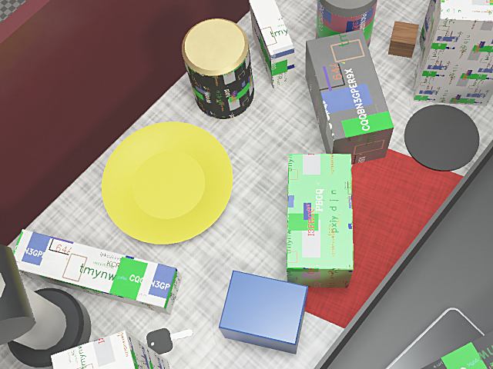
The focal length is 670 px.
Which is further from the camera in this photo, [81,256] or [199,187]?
[199,187]

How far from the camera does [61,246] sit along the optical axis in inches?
28.52

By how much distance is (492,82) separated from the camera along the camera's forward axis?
0.748 metres

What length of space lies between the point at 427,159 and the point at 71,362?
45.9cm

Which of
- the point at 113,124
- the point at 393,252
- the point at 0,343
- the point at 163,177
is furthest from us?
the point at 113,124

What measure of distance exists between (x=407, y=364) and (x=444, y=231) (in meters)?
0.156

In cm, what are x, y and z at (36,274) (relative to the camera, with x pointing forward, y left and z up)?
(71.5, 22.6, -9.7)

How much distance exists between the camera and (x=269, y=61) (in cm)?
77.9

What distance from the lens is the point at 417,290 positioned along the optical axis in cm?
71.7

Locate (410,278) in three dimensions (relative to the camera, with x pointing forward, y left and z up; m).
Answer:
(0.722, -0.179, -0.102)

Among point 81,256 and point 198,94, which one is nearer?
point 81,256

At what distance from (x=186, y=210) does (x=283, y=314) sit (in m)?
0.185

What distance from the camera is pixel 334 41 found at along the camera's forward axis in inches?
29.67

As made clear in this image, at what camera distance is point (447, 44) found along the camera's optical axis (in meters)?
0.691

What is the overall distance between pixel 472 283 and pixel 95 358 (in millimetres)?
410

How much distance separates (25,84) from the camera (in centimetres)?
76.3

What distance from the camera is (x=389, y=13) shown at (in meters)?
0.857

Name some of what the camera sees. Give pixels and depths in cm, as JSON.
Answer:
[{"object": "box", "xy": [347, 97], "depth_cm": 72.6}, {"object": "cube", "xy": [403, 39], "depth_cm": 80.6}]
